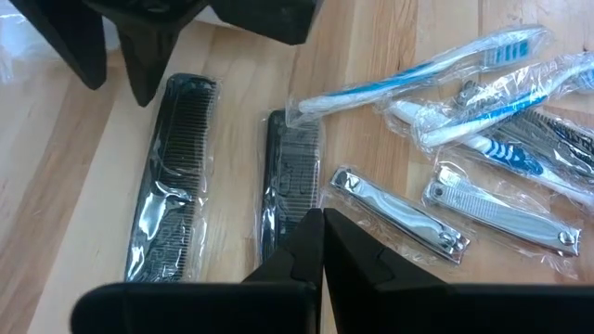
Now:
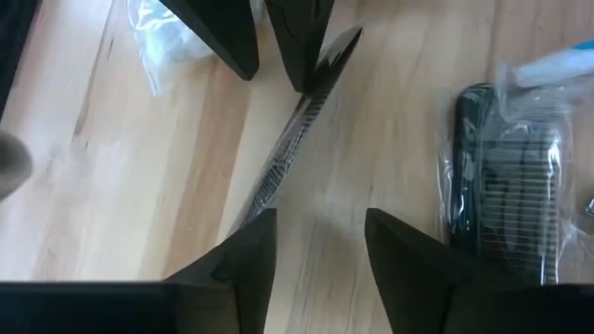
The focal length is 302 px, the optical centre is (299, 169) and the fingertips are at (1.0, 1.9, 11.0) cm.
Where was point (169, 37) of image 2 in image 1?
[33, 33]
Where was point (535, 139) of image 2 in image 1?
[310, 143]
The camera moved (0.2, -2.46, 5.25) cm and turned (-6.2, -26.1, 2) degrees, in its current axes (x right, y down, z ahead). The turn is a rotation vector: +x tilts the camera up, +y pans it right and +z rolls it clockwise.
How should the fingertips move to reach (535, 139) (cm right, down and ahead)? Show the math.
Same point in image 1: (310, 143)
Lens distortion: small
Corrected for the turn = (310, 143) rotated by (6.2, 26.1, -2) degrees = (461, 100)
Shift in x = 461 − 535 = -74 px
Pixels from centre = 461 − 299 = 162 px
Depth = (focal length × move right − pixels from centre × move ahead) / shift = (302 × 0.2 − 162 × 5.25) / (-74) = (60.4 − 850.5) / (-74) = -790.1 / (-74) = 10.7 cm
Right of the camera = (x − centre x) × depth / focal length = (535 − 299) × 10.7 / 302 = 8.4 cm
Down from the camera = (y − centre y) × depth / focal length = (139 − 169) × 10.7 / 302 = -1.1 cm
From the fingertips = (right, down, depth) − fingertips = (8.4, -1.1, 10.7) − (1.0, 1.9, 11.0) = (7.4, -3.0, -0.3) cm
Would closing now pinch that exact spot? no
